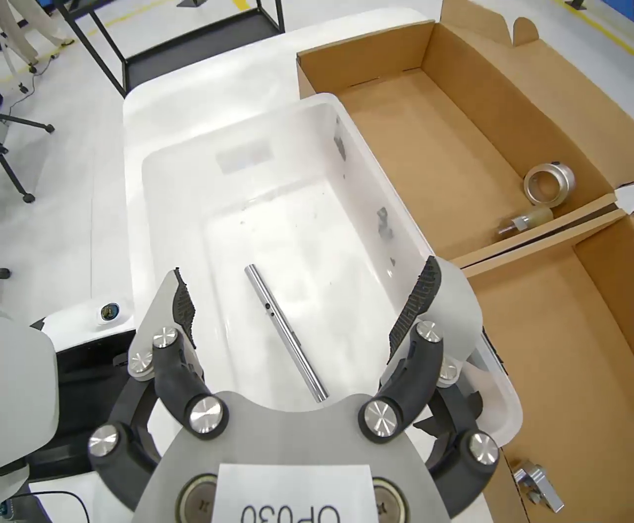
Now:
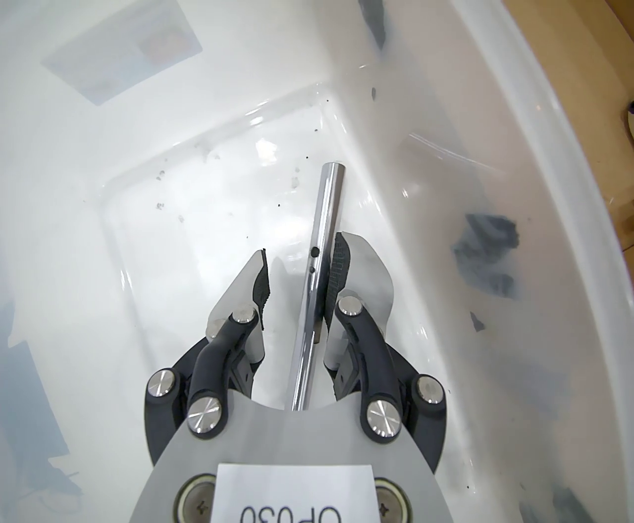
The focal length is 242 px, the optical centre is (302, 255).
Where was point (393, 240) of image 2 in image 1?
[360, 243]
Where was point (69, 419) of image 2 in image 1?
hidden
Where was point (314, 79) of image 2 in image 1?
[321, 172]
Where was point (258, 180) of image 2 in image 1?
[292, 215]
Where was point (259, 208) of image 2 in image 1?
[292, 228]
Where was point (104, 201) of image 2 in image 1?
[206, 223]
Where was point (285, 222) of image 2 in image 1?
[305, 234]
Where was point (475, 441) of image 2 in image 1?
hidden
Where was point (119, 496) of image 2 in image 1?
hidden
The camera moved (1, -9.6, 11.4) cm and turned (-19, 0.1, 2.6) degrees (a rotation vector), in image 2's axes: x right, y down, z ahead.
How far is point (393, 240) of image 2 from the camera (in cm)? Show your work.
Same point in image 1: (360, 243)
Lens distortion: small
With the camera's turn undone = (360, 243) rotated by (19, -0.1, -2.6) degrees = (361, 155)
Parallax in y = 155 - 240 = -85 px
Pixels from centre = 155 - 255 = -100 px
Depth = (focal length * move down - pixels from centre * move ahead) / parallax = (242 * (-9.6) - (-100) * 11.4) / (-85) = (-2323.2 - (-1140)) / (-85) = -1183.2 / (-85) = 13.9 cm
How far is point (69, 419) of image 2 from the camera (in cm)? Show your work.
Same point in image 1: hidden, so can't triangulate
Depth by eye ≈ 16.8 cm
